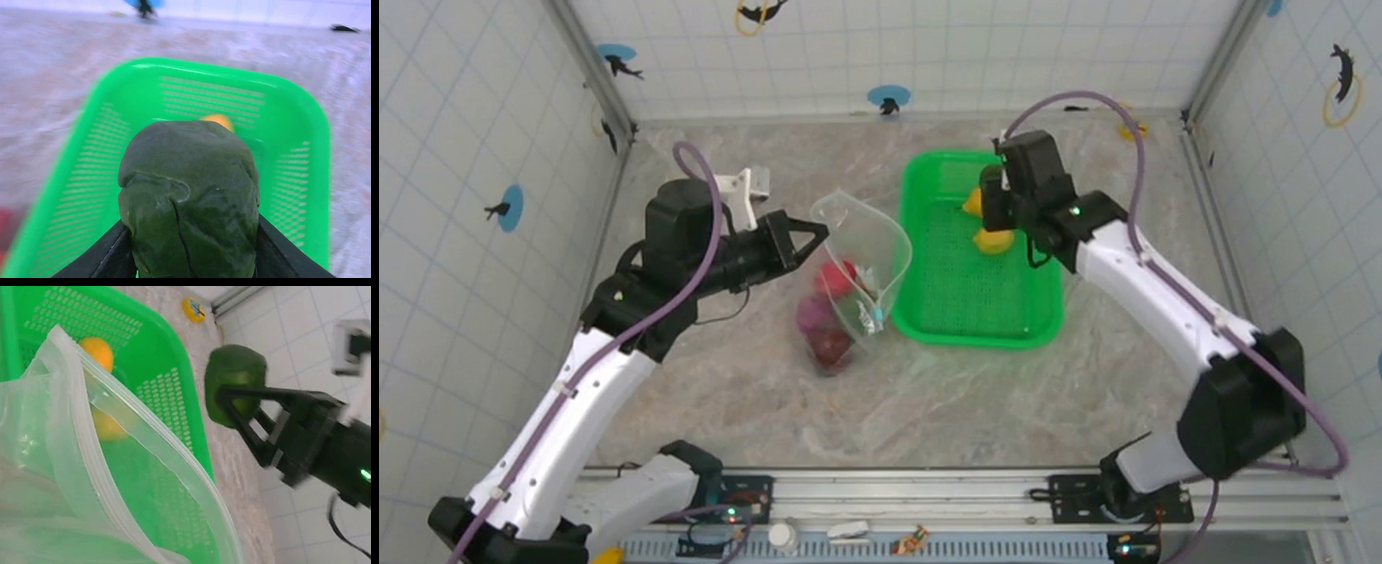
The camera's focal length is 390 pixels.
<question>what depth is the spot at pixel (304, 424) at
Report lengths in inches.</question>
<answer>11.3 inches</answer>
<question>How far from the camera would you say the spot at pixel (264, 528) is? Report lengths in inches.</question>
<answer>29.4 inches</answer>
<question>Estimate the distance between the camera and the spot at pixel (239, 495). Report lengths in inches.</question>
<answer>28.2 inches</answer>
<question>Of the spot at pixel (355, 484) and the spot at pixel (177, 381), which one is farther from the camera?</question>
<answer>The spot at pixel (177, 381)</answer>
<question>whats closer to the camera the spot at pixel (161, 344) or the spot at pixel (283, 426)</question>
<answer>The spot at pixel (283, 426)</answer>
